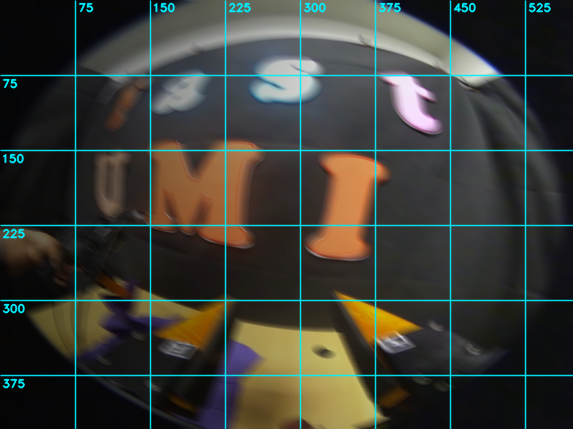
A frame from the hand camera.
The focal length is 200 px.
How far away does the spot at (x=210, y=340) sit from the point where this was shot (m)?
around 0.077 m

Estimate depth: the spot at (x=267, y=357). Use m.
around 0.459 m

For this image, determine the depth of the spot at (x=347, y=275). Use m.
around 0.563 m

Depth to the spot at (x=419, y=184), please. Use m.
around 0.505 m

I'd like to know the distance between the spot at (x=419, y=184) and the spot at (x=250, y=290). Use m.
around 0.690 m

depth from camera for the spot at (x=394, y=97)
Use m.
around 0.465 m

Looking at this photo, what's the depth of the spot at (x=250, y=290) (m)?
around 0.596 m

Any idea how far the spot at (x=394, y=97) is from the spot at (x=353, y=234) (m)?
around 0.560 m

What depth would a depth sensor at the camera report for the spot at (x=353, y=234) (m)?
around 0.538 m

